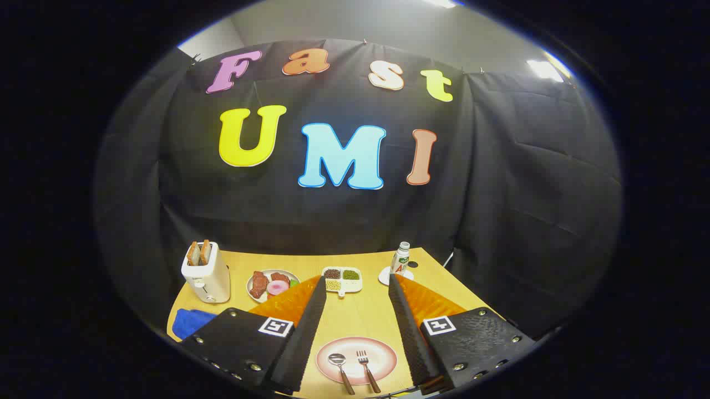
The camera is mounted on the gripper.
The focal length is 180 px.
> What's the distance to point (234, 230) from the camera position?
The camera is 60.1 cm from point (234, 230).
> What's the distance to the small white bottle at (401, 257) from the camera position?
The camera is 59.6 cm from the small white bottle at (401, 257).
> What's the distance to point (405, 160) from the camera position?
The camera is 73.4 cm from point (405, 160).
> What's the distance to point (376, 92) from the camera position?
The camera is 59.2 cm from point (376, 92).
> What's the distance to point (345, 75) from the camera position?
The camera is 53.0 cm from point (345, 75).
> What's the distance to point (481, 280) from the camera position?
The camera is 74.4 cm from point (481, 280).
